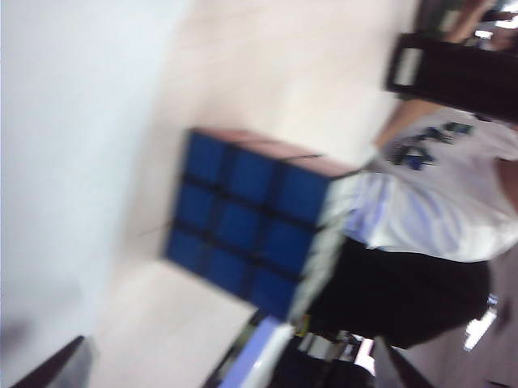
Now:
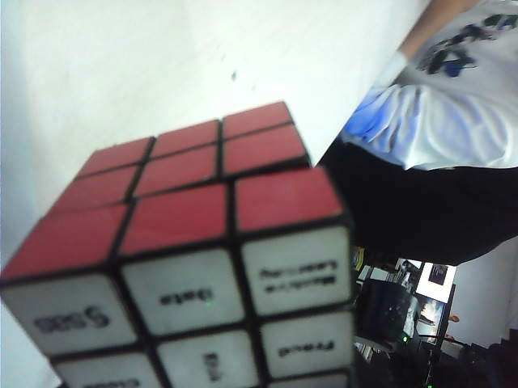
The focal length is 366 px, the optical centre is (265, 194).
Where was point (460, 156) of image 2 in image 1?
[420, 244]
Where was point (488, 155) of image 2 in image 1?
[445, 248]
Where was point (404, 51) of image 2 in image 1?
[376, 141]
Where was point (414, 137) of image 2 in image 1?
[379, 220]
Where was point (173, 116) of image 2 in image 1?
hidden
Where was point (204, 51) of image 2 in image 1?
hidden
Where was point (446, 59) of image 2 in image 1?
[409, 153]
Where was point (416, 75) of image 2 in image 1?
[383, 164]
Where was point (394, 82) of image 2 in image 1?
[365, 168]
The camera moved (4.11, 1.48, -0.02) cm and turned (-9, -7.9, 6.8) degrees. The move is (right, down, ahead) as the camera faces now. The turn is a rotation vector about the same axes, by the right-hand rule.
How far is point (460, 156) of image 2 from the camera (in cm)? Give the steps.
Match in image 1: (420, 244)
Lens distortion: small
With the camera's turn undone = (420, 244) rotated by (9, 7.9, -6.8) degrees = (484, 165)
Shift in x = 484 − 460 = 24 px
Pixels from centre = 484 − 265 = 219 px
Depth = (focal length × move right − pixels from centre × move ahead) ÷ shift = (366 × 4.11 − 219 × (-0.02)) ÷ 24 = (1504.26 − (-4.38)) ÷ 24 = 1508.64 ÷ 24 = 62.9 cm
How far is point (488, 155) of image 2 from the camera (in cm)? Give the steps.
Match in image 1: (445, 248)
Lens distortion: small
With the camera's turn undone = (445, 248) rotated by (9, 7.9, -6.8) degrees = (513, 166)
Shift in x = 513 − 488 = 25 px
Pixels from centre = 513 − 265 = 248 px
Depth = (focal length × move right − pixels from centre × move ahead) ÷ shift = (366 × 4.11 − 248 × (-0.02)) ÷ 25 = (1504.26 − (-4.96)) ÷ 25 = 1509.22 ÷ 25 = 60.4 cm
